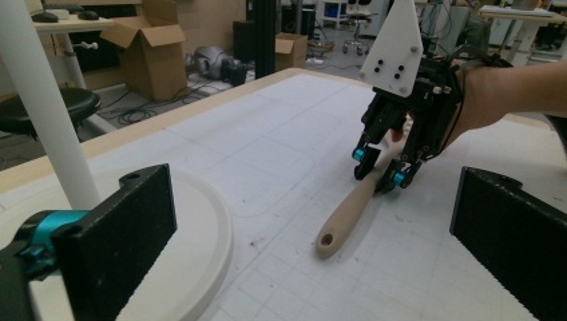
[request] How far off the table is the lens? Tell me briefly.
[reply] It's 19.7 cm up.
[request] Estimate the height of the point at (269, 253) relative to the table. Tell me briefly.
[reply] It's 0.0 cm up.
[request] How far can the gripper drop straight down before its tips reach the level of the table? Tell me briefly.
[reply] The tips are 13.1 cm up.
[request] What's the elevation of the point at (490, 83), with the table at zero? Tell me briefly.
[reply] Its height is 12.3 cm.
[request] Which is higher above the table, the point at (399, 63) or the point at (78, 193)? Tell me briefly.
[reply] It's the point at (399, 63).
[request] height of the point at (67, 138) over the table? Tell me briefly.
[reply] Its height is 10.7 cm.
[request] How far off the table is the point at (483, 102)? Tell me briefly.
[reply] Its height is 10.5 cm.
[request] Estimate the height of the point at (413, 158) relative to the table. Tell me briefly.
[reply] Its height is 5.3 cm.
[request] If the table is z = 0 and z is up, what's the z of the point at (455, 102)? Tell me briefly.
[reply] Its height is 10.8 cm.
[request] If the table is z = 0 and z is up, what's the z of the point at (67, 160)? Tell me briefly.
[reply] It's 9.3 cm up.
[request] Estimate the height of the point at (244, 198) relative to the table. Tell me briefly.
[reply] It's 0.0 cm up.
